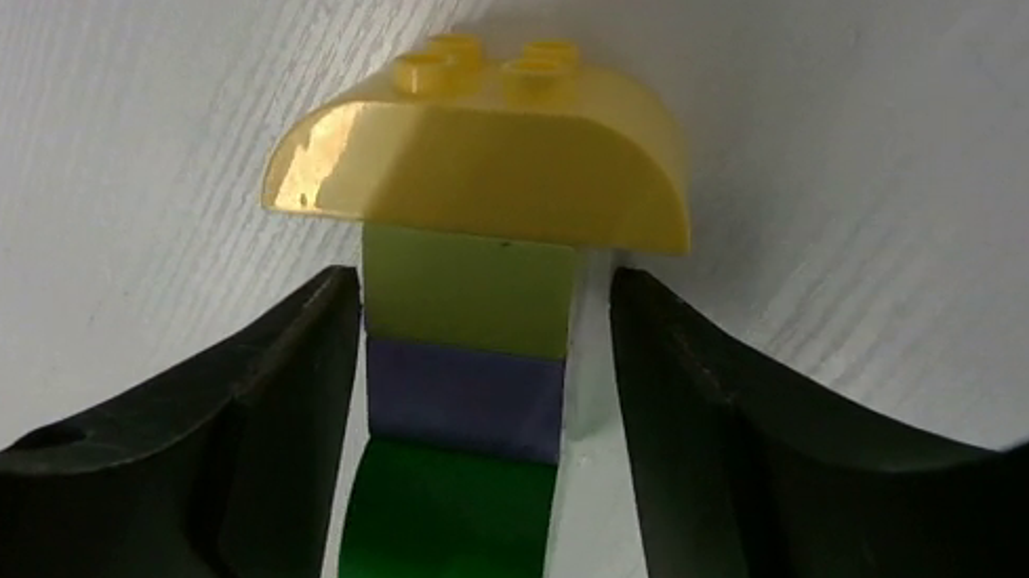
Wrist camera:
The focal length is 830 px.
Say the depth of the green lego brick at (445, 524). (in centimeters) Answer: The green lego brick at (445, 524) sits about 12.7 cm away.
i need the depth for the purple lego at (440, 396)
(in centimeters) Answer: The depth is 13.1 cm.
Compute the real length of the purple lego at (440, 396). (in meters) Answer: Roughly 0.031 m at its longest.
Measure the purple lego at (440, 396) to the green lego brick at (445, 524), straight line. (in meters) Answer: I get 0.019 m.
